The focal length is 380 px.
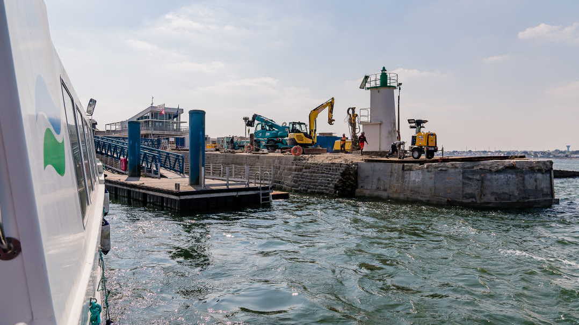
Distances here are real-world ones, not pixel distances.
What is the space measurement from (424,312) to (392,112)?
2001 cm

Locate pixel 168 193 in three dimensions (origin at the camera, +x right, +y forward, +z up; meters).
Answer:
(-4.30, 13.66, -1.10)

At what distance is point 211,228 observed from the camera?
11133mm

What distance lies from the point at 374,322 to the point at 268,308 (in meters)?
1.58

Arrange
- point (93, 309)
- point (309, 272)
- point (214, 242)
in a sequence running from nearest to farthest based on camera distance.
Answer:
point (93, 309) < point (309, 272) < point (214, 242)

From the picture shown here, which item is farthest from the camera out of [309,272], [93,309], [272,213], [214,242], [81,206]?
[272,213]

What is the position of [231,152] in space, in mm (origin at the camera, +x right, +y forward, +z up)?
(-4738, 31469, 815)

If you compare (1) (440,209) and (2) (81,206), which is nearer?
(2) (81,206)

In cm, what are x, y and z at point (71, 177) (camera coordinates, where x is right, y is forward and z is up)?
(-153, 269, -11)

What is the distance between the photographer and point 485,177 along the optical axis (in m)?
15.2

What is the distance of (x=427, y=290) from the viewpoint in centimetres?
647

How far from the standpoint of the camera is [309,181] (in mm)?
21141

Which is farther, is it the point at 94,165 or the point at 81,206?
the point at 94,165

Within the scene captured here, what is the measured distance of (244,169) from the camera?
2583 centimetres

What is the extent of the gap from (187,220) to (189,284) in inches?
219

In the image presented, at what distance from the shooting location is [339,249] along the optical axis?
8984mm

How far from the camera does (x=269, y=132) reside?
32438 mm

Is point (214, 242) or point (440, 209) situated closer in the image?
point (214, 242)

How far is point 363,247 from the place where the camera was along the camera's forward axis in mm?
9148

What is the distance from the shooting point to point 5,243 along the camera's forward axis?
147 centimetres

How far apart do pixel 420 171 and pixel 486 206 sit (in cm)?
299

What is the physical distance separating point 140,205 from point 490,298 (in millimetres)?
12807

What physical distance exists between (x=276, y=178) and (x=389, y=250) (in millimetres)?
15192
